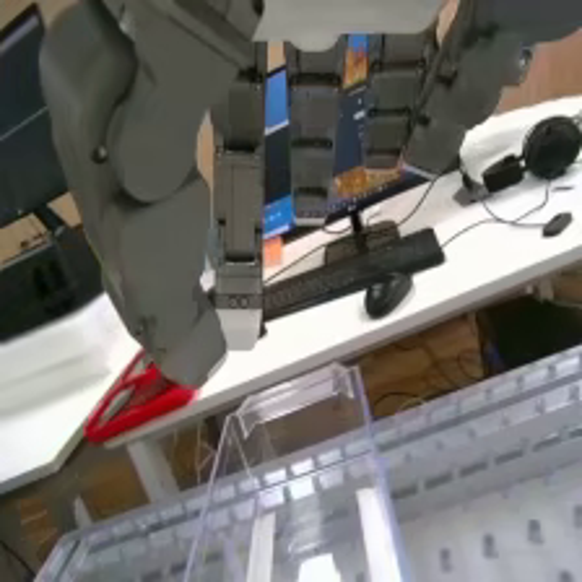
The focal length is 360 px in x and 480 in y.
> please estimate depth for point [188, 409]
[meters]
About 0.624m.
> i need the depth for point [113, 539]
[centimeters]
About 31.6cm.
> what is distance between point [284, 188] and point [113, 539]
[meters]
About 0.757m.
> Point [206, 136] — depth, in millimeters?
About 2569mm.
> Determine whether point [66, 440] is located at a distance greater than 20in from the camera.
Yes.
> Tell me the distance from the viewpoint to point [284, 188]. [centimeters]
About 96.0cm.
